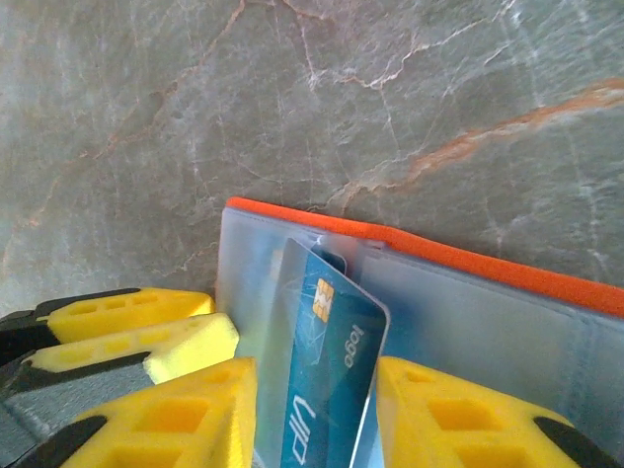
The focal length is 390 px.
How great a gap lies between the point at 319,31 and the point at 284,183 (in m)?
0.05

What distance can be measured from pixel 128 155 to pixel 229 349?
0.431 feet

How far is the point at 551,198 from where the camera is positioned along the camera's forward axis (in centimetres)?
9.1

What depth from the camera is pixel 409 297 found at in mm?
108

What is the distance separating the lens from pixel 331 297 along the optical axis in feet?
0.37

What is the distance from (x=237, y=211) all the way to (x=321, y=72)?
2.51 inches

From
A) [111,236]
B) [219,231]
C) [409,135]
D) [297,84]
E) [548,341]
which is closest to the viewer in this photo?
[548,341]

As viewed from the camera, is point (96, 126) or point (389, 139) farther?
point (96, 126)

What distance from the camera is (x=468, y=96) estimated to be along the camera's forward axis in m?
0.10

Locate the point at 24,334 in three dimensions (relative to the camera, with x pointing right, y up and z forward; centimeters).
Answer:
(-10.6, -3.7, 14.2)

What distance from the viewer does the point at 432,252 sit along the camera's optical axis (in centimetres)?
10.8

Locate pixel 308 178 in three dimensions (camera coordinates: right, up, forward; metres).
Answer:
(-0.001, 0.020, 0.137)

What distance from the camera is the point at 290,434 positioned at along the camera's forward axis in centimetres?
12.5

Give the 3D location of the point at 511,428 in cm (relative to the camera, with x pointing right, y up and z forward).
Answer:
(3.2, -3.1, 6.1)

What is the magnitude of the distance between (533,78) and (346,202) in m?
0.06

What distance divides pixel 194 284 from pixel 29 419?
0.08 metres

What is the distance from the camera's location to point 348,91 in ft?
0.41

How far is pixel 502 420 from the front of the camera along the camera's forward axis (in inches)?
2.50

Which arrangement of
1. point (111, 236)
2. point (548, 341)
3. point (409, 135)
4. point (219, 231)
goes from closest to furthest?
point (548, 341)
point (409, 135)
point (219, 231)
point (111, 236)

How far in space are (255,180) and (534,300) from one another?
0.346 ft

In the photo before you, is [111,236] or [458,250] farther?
[111,236]

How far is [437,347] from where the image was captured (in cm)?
10.2

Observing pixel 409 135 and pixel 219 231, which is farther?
pixel 219 231
